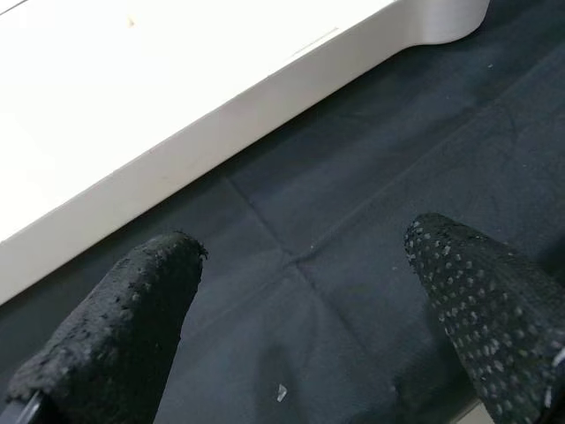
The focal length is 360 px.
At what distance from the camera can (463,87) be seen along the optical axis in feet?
0.639

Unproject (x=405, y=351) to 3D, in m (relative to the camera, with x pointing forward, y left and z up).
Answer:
(0.142, -0.047, -0.056)

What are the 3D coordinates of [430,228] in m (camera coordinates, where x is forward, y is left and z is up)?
(0.091, -0.036, -0.005)

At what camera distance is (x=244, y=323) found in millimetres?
161

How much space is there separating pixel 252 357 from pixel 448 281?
10.1cm

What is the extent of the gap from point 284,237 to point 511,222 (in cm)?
10.2

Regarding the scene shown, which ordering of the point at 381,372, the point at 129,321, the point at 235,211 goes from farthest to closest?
the point at 235,211 → the point at 381,372 → the point at 129,321

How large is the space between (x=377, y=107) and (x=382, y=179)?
47 mm

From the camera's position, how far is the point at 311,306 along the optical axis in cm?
15.9

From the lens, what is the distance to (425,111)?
193mm

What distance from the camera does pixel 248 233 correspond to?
0.181 m

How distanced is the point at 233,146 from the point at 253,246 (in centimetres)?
5.4

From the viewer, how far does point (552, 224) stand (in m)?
0.152

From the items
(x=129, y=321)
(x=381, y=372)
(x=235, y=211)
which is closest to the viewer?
(x=129, y=321)

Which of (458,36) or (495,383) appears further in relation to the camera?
(458,36)

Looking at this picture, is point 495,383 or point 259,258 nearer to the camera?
point 495,383

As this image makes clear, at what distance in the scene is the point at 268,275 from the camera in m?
0.170

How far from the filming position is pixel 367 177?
7.19 inches

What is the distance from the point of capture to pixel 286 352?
0.499ft

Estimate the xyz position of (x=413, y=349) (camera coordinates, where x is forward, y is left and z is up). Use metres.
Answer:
(0.142, -0.050, -0.055)

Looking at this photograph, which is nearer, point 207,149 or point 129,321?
point 129,321

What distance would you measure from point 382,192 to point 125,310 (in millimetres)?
141

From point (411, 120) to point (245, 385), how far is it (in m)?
0.154
